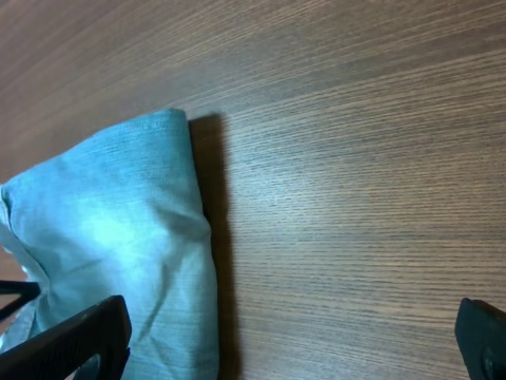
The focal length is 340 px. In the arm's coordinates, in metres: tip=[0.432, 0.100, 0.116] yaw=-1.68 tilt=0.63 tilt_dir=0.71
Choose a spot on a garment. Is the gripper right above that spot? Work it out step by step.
Garment: at (104, 232)
Going straight down, the gripper lands at: (398, 244)
Offset right in the picture ≈ -0.237 m
Offset up in the picture ≈ -0.007 m (measured parallel to the ground, though from here the point appears above the landing spot)
Picture right, in the arm's axes = (cos(yaw), sin(yaw)) = (cos(-1.68), sin(-1.68)) = (-0.109, -0.994)
Picture up, in the arm's axes = (-sin(yaw), cos(yaw)) = (0.994, -0.109)
Move = offset right × picture right + offset up × picture up = -0.237 × (-0.109, -0.994) + (-0.007) × (0.994, -0.109) = (0.019, 0.236) m
New position = tip + move = (0.432, 0.100) + (0.019, 0.236) = (0.451, 0.336) m
Distance to move = √(0.019² + 0.236²) = 0.237 m
Lined up (within 0.02 m)? 0.237 ≥ 0.02, so no
